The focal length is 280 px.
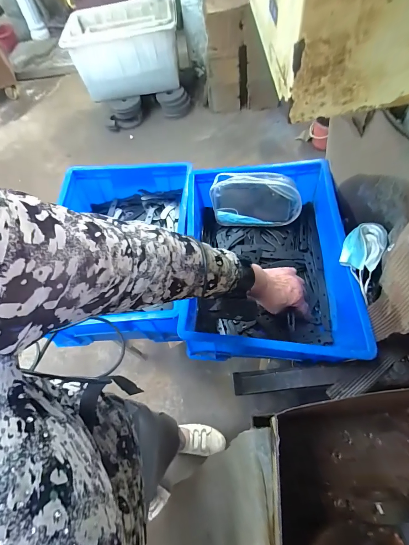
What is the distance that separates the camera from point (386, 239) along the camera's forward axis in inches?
16.94

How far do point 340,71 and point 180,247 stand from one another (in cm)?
21.2

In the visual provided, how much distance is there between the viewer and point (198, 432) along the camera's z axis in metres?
1.040

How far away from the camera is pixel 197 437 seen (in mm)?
1027

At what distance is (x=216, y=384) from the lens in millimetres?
1168

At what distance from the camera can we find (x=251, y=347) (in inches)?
17.22

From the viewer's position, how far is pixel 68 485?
15.0 cm

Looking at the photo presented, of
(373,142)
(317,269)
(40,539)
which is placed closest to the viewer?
(40,539)

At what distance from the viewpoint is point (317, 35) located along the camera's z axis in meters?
0.209

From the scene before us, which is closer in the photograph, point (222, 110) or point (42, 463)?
point (42, 463)

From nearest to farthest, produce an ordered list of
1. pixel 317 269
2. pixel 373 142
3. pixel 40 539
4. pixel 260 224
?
1. pixel 40 539
2. pixel 373 142
3. pixel 317 269
4. pixel 260 224

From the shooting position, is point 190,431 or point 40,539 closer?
point 40,539

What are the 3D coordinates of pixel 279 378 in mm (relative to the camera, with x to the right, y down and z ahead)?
(126, 179, 470)

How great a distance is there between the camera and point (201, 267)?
32.8 cm

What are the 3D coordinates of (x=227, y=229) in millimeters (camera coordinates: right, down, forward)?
(56, -106, 685)

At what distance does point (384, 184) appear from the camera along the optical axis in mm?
415

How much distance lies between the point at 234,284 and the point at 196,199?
395 millimetres

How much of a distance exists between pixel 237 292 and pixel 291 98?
0.251 m

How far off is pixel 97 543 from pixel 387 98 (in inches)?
15.50

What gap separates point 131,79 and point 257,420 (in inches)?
85.23

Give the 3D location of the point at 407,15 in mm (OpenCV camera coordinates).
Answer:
(148, -188, 204)

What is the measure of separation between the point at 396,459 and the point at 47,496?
505 millimetres
